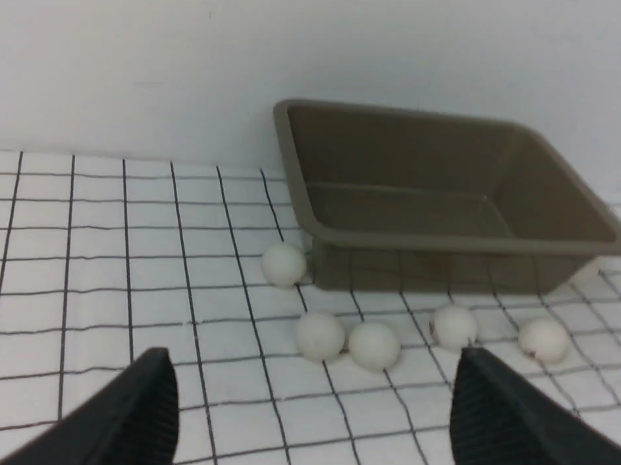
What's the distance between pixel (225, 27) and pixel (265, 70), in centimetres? 5.8
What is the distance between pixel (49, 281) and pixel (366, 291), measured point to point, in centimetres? 26.8
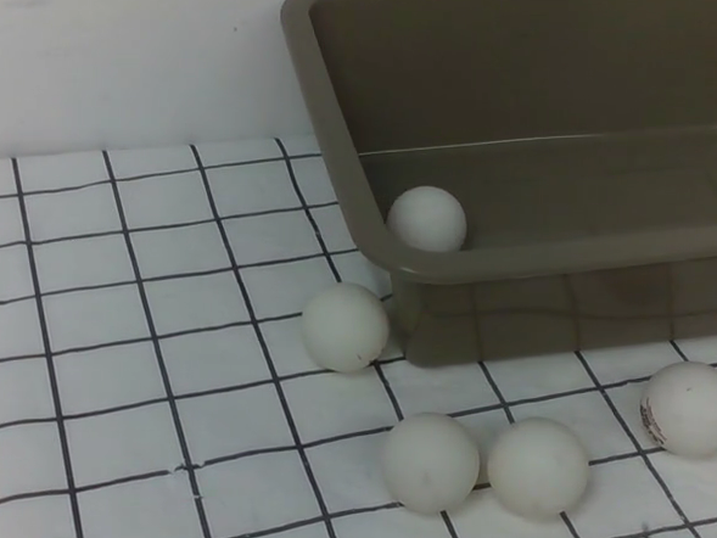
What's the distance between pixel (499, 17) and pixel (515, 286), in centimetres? 20.7
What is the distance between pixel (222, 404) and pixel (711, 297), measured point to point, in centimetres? 22.5
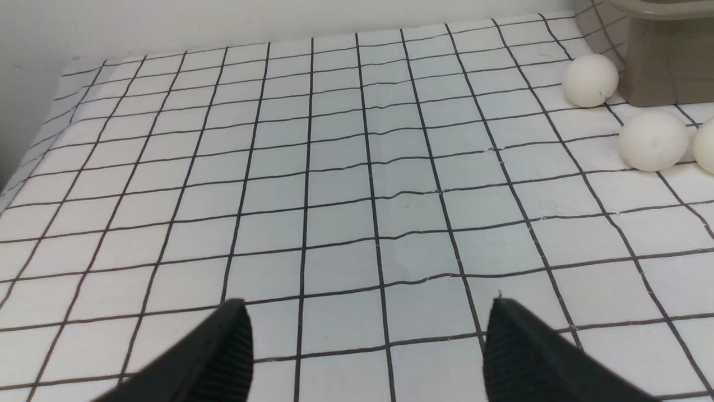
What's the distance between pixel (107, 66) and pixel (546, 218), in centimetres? 50.1
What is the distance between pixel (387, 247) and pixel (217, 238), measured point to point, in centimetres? 11.7
